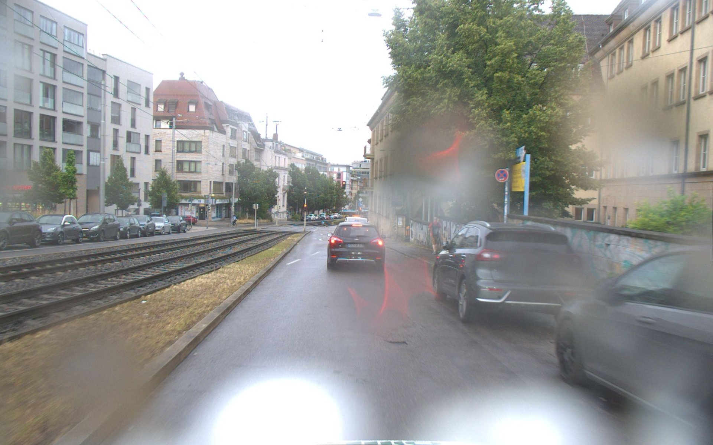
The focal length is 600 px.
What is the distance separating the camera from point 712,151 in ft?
98.4

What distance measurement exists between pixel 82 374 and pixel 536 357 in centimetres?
602

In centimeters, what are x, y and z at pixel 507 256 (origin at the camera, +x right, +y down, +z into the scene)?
(214, 53, 886)

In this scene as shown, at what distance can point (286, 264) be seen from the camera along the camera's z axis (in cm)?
1974

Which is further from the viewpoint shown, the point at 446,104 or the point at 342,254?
the point at 446,104

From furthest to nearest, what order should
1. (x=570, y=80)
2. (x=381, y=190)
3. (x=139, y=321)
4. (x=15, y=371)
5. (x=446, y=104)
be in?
(x=381, y=190), (x=570, y=80), (x=446, y=104), (x=139, y=321), (x=15, y=371)

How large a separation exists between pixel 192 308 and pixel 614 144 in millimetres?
43926

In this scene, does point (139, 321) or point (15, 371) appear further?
point (139, 321)

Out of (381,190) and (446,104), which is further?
(381,190)

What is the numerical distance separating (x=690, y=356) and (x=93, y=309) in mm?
7517

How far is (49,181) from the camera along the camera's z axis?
150ft

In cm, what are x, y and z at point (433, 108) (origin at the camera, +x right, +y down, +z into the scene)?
(295, -438, 2486)

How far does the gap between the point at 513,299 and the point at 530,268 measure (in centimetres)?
51

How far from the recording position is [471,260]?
29.7 feet

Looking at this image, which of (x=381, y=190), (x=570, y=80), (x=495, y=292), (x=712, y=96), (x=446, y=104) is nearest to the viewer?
(x=495, y=292)

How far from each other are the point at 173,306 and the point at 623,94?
42.9 meters

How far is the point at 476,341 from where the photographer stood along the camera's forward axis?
27.5 ft

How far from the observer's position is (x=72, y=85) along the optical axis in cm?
6005

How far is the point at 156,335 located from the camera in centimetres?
705

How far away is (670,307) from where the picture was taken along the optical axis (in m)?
4.41

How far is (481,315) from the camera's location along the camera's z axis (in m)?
8.81

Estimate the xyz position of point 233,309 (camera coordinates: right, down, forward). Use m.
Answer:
(-2.10, 1.40, 9.74)

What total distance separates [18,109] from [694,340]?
59.4 meters
